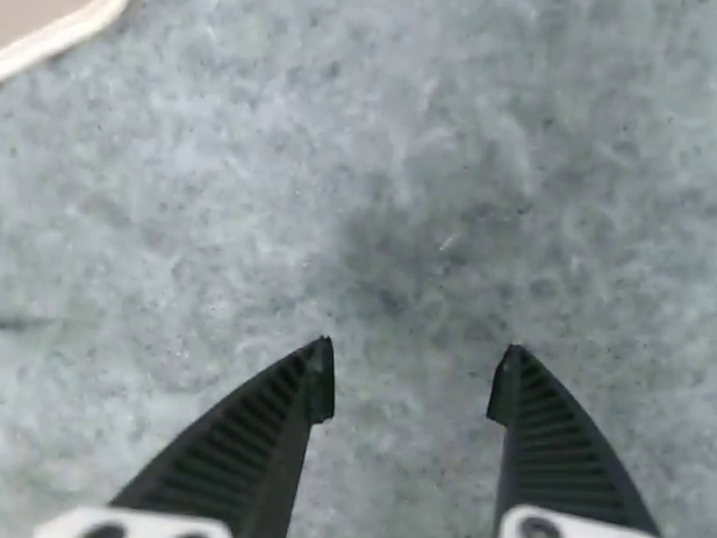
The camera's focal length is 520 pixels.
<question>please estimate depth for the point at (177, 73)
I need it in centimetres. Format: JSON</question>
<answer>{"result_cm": 14.6}</answer>
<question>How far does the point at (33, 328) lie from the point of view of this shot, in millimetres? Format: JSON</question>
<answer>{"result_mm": 153}</answer>
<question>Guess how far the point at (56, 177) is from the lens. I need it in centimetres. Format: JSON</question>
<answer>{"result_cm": 15.0}</answer>
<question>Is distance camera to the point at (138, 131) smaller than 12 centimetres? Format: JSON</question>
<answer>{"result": false}</answer>
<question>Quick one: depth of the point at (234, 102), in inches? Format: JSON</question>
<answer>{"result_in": 5.7}</answer>
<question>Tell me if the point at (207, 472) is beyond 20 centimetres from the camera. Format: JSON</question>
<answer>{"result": false}</answer>
